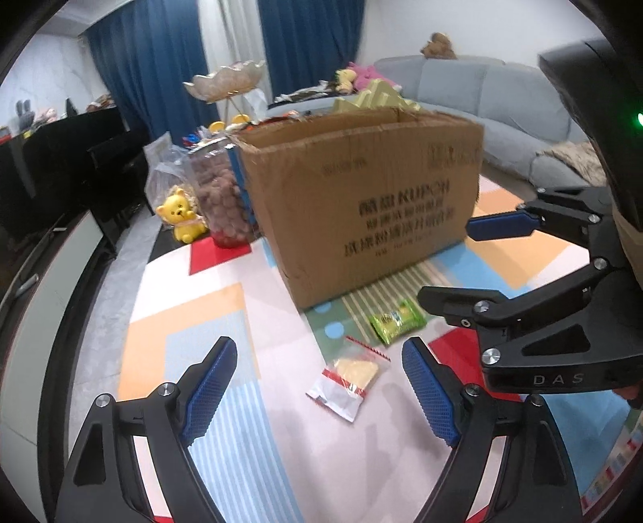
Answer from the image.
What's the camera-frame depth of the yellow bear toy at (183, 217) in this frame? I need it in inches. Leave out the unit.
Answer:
13.7
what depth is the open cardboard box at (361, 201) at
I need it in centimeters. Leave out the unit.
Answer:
18.1
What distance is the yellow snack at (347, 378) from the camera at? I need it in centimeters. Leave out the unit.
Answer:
17.5
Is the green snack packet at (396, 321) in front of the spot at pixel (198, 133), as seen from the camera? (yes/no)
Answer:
Yes.
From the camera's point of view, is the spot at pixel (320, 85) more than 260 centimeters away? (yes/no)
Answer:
No.
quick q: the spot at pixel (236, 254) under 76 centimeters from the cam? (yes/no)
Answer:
Yes.
